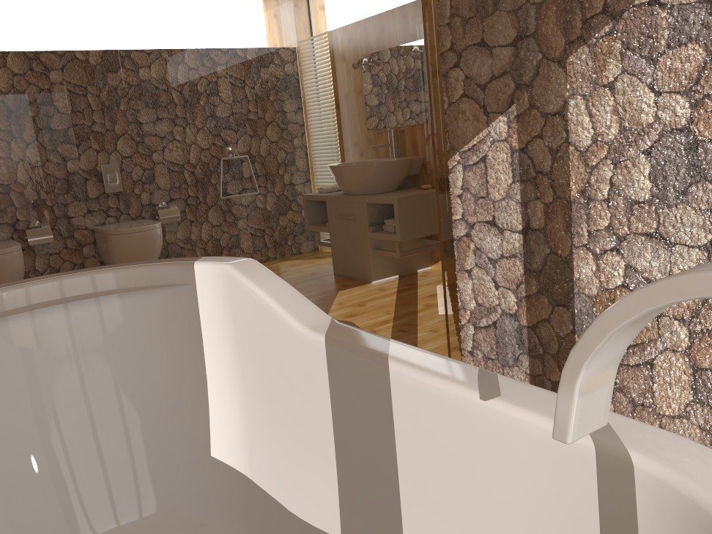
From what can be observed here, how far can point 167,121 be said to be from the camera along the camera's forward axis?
482 centimetres

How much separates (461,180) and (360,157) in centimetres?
271

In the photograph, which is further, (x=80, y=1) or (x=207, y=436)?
(x=80, y=1)

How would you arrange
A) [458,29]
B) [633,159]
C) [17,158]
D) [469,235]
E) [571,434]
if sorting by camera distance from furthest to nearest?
[17,158]
[469,235]
[458,29]
[633,159]
[571,434]

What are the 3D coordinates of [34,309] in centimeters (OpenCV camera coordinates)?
(-76, 10, 153)

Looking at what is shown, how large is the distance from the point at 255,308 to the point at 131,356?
0.44 metres

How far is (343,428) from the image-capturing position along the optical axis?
1204mm

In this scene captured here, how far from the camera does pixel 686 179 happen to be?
164 cm

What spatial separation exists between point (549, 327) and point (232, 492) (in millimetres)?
1125

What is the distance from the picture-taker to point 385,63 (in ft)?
14.7

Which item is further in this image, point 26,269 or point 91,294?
point 26,269

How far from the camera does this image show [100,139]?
4568mm

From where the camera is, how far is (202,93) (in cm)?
495

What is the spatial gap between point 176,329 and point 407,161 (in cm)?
281

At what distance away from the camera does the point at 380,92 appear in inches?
181

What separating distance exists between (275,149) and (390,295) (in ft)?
6.68

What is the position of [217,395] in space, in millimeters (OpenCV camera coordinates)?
(-347, 324, 1629)

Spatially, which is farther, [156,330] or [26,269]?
[26,269]

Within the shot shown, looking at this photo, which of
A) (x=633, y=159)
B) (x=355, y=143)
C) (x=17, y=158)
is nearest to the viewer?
(x=633, y=159)

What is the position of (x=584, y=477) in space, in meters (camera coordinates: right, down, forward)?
(0.27, 0.25, 0.76)

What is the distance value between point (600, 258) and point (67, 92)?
3851mm

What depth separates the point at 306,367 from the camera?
130cm

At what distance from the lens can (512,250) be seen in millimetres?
2173
